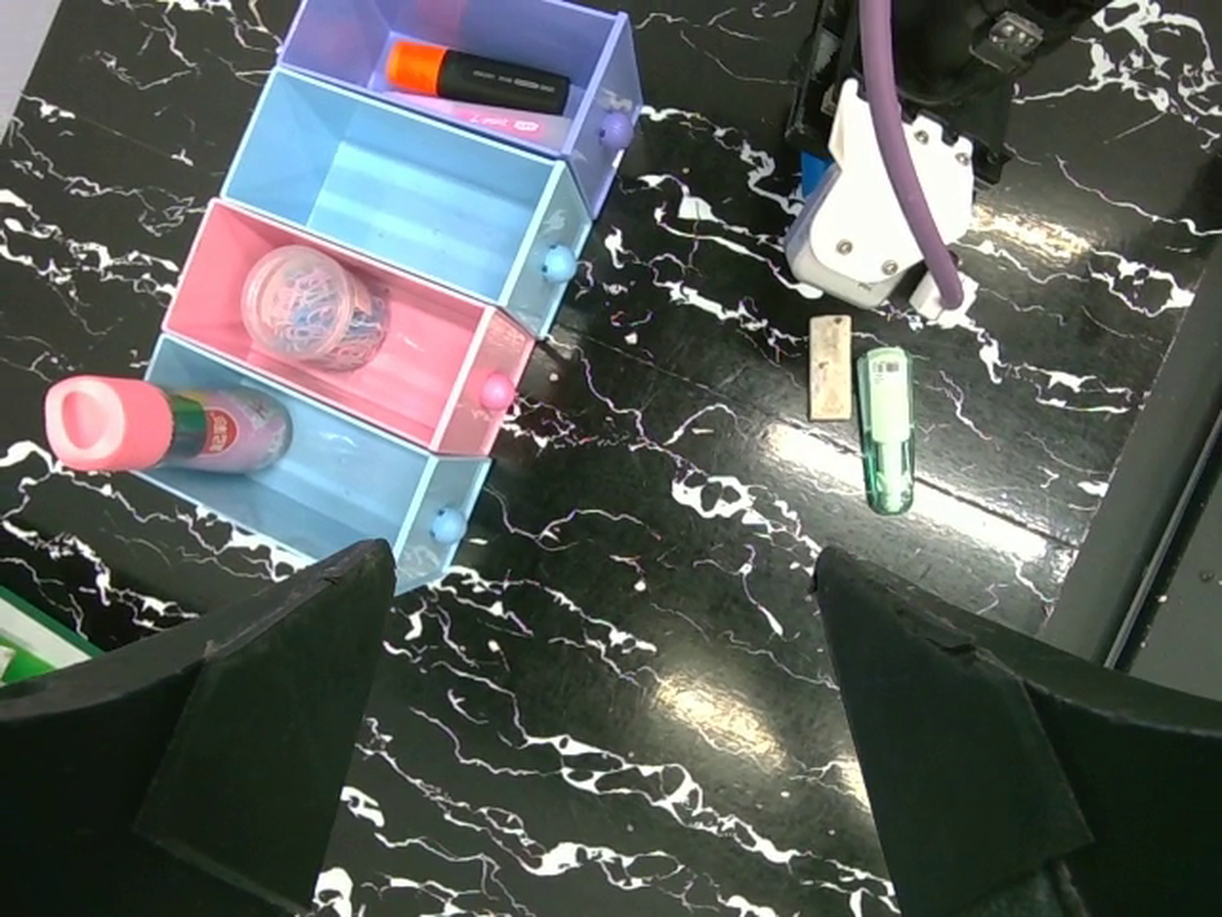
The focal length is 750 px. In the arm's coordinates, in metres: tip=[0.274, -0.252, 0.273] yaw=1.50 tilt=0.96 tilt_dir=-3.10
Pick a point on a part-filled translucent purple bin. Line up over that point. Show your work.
Part-filled translucent purple bin: pixel (340, 39)
Spot straight below the gripper: (681, 541)
Gap right in the image ≈ -0.187 m
Gap up in the image ≈ 0.274 m
Image right, in the arm's axes = (cos(yaw), sin(yaw)) = (cos(1.50), sin(1.50)) = (0.071, 0.997)
Image up, in the arm's axes = (-sin(yaw), cos(yaw)) = (-0.997, 0.071)
Move = gap right · image right + gap up · image up = -0.187 · (0.071, 0.997) + 0.274 · (-0.997, 0.071) = (-0.286, -0.167) m
Target = tip + move = (0.274, -0.252) + (-0.286, -0.167) = (-0.012, -0.419) m
Length of the move = √((-0.286)² + (-0.167)²) = 0.331 m
Lined up already (within 0.02 m)? 0.331 ≥ 0.02, so no
